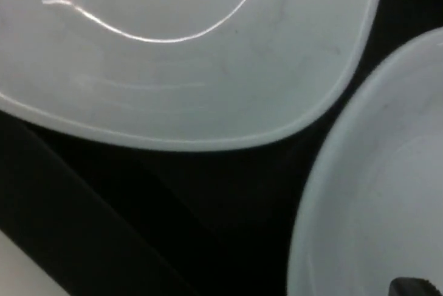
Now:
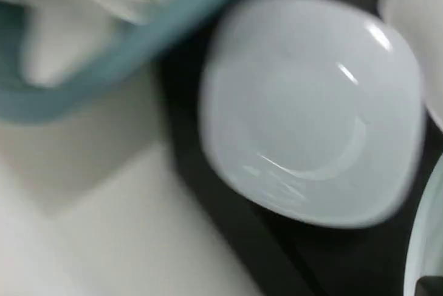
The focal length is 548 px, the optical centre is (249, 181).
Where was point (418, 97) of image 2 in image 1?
out of view
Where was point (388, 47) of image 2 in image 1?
out of view
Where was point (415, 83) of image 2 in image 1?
out of view
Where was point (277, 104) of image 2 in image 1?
out of view
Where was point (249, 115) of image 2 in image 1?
out of view
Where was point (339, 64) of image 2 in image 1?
out of view
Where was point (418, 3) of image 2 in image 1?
out of view
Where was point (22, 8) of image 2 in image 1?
out of view
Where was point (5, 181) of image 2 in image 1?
out of view
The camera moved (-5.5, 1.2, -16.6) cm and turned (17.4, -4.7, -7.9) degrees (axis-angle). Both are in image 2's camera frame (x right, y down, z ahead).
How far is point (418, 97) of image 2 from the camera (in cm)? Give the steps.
Match in image 1: out of view, so can't triangulate
Depth ≈ 32.5 cm
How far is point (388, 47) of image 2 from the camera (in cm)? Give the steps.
Match in image 1: out of view, so can't triangulate
Depth ≈ 32.5 cm
